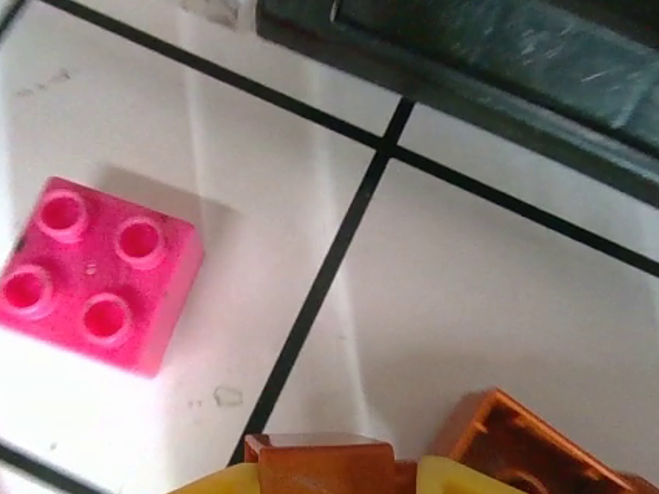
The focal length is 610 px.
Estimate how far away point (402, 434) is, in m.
0.134
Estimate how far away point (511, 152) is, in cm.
15.2
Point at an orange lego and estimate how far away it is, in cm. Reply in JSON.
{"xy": [328, 487], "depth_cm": 8.7}
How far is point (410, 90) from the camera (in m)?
0.124
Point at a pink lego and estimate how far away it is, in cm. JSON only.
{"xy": [98, 277], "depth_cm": 11.8}
